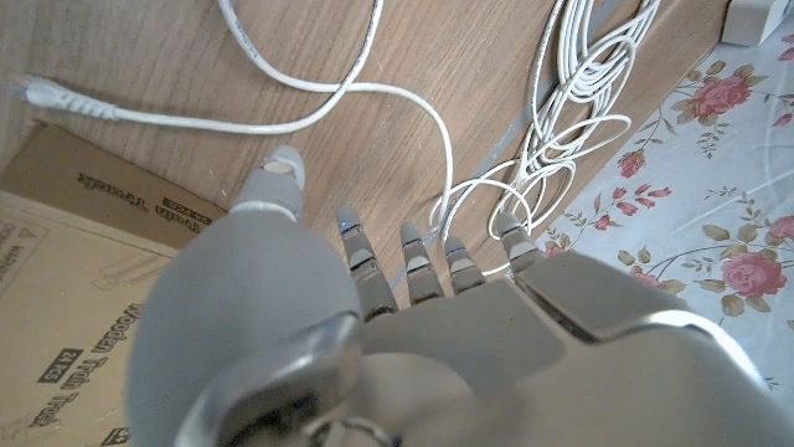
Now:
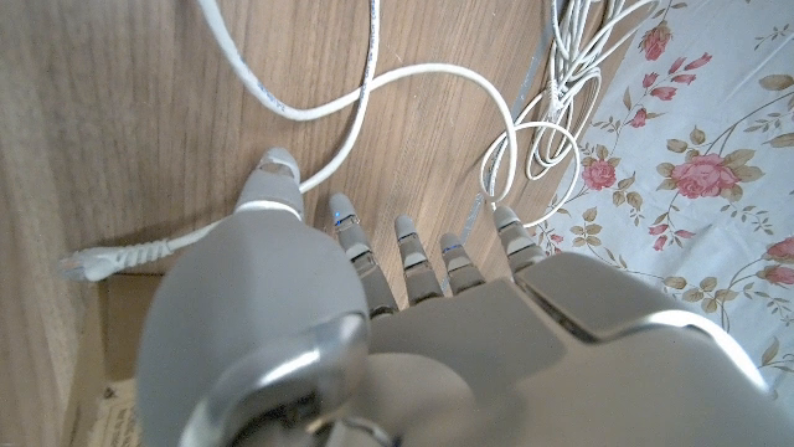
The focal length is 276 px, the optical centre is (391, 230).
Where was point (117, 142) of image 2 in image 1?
[101, 16]
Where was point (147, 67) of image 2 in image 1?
out of view
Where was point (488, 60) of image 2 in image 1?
[465, 107]
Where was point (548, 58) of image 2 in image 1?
[526, 134]
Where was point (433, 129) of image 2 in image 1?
[401, 144]
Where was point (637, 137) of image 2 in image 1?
[596, 238]
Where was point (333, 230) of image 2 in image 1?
hidden
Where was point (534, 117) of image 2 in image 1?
[504, 178]
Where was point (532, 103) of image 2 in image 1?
[503, 165]
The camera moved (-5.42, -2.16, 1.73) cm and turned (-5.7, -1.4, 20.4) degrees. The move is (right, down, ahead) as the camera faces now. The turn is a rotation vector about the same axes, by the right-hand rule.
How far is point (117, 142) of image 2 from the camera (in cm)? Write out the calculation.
Same point in image 1: (101, 16)
Lens distortion: small, but non-square pixels can throw off triangulation
Estimated depth: about 12.3 cm
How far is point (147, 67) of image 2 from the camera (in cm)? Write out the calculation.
Same point in image 1: out of view, so can't triangulate
Estimated depth: about 11.8 cm
